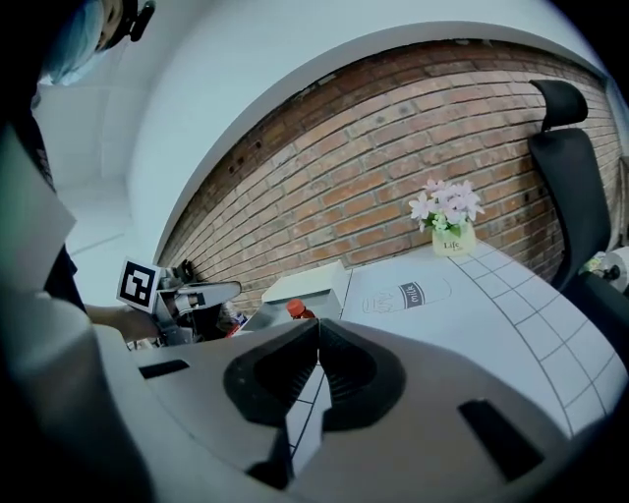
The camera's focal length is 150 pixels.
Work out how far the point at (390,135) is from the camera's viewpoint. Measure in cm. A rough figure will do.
Maybe 38 cm.
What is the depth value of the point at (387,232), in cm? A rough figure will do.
Roughly 48 cm.
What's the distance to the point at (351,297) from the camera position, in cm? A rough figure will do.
It's 39 cm away.
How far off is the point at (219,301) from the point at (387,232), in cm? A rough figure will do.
Looks like 50 cm.
